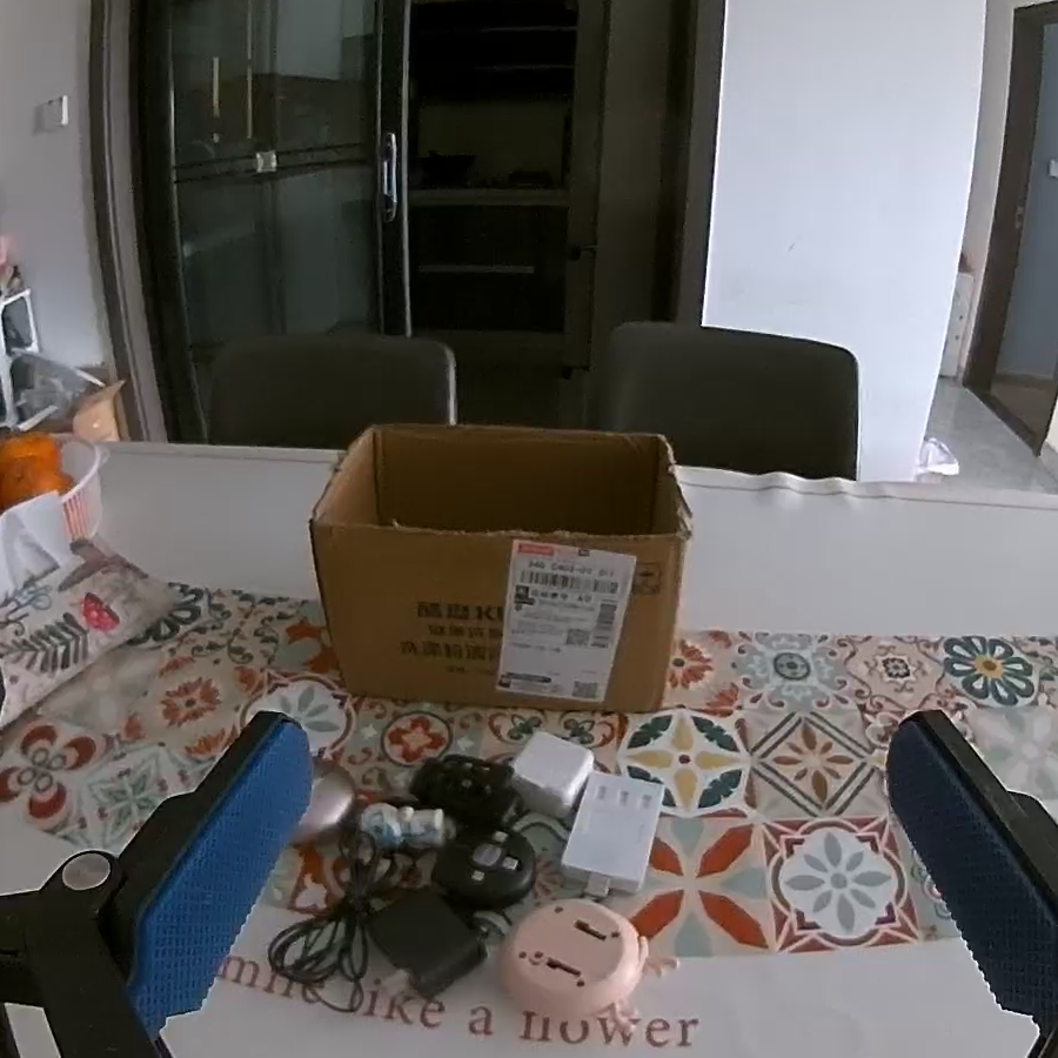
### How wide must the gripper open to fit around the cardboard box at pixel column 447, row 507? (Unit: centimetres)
23.6 cm

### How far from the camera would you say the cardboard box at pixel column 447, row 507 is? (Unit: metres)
0.593 m

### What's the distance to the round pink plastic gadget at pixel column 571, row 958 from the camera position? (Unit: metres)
0.312 m

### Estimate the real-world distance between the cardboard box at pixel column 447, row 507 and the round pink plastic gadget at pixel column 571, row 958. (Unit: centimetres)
37.8 cm

